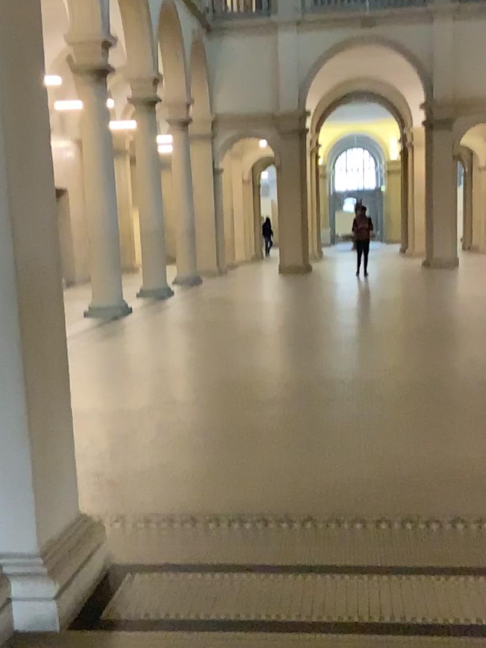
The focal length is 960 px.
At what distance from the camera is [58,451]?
382cm

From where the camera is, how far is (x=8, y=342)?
12.3ft

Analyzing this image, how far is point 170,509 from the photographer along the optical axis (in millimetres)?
4832

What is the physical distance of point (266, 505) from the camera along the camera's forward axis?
4836mm

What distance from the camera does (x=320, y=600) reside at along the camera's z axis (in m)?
3.79

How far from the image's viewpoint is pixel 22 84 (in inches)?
149

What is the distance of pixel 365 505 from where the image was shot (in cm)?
476

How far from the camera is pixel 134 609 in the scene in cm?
378

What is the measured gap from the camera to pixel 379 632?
350cm
